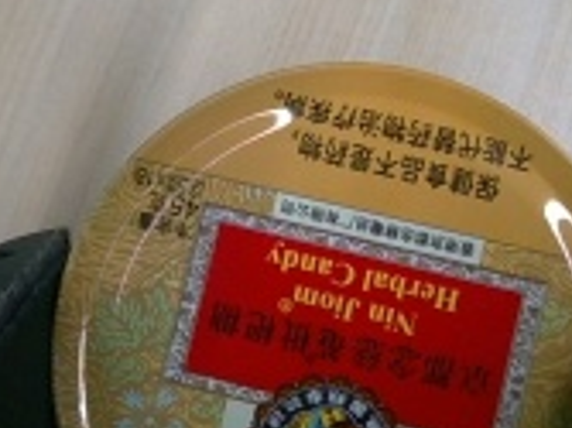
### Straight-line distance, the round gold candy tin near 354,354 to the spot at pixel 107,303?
0.03 metres

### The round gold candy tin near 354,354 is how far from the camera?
0.08 metres

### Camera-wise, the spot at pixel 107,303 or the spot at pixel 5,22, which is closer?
the spot at pixel 107,303

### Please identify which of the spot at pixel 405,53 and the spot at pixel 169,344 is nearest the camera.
the spot at pixel 169,344

